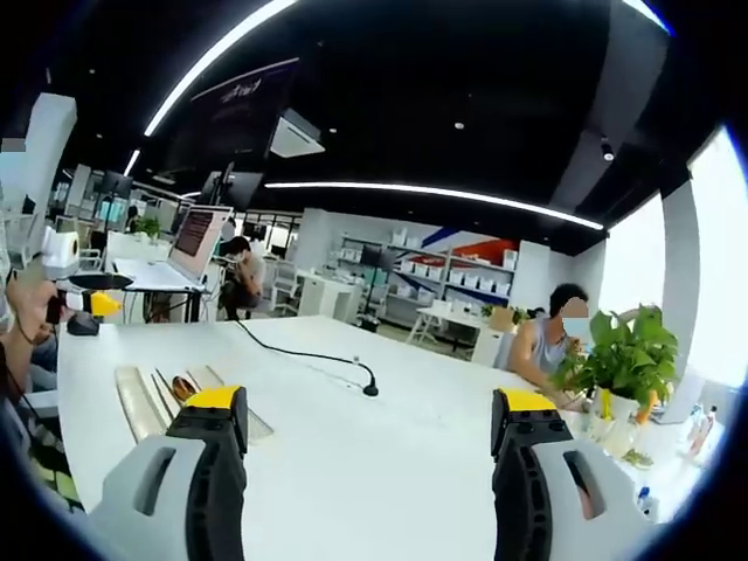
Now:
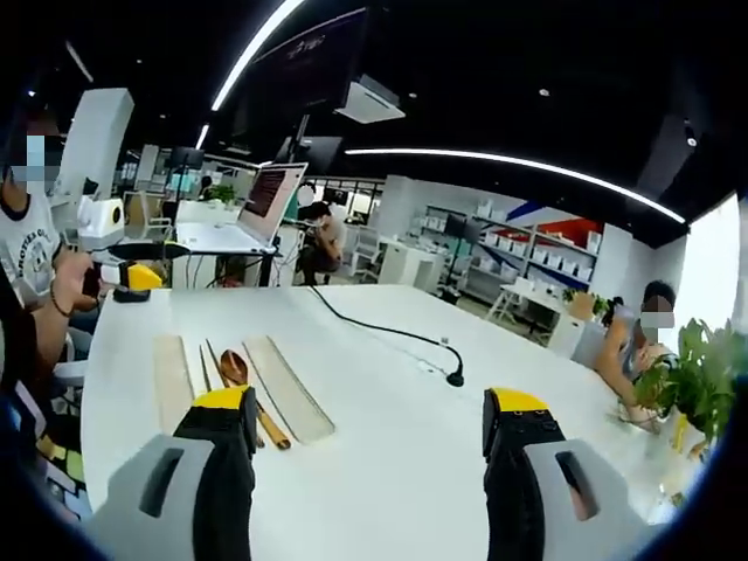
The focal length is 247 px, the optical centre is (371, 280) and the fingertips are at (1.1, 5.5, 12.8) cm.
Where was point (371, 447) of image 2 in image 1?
[308, 448]
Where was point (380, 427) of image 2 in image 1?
[312, 432]
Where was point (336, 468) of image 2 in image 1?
[283, 467]
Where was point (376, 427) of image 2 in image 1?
[309, 432]
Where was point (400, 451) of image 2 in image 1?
[332, 449]
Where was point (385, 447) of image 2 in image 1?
[319, 446]
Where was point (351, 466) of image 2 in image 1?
[294, 465]
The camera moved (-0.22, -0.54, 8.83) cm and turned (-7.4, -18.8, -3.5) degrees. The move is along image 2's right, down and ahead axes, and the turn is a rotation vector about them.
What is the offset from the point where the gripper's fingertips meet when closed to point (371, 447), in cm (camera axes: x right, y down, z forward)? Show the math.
In image 1: (308, 448)
Lens distortion: too large to triangulate
Estimated depth ≈ 25.1 cm
Right of the camera ≈ -0.1 cm
Down from the camera ≈ 20.3 cm
Offset = (right, down, depth) - fingertips = (-0.1, 20.3, 25.1) - (1.1, 5.5, 12.8) = (-1.2, 14.8, 12.3) cm
Between the fingers? no
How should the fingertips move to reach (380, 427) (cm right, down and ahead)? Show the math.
In image 1: (312, 432)
Lens distortion: too large to triangulate
Estimated depth ≈ 28.9 cm
Right of the camera ≈ 1.2 cm
Down from the camera ≈ 19.7 cm
Offset = (right, down, depth) - fingertips = (1.2, 19.7, 28.9) - (1.1, 5.5, 12.8) = (0.1, 14.2, 16.1) cm
Between the fingers? no
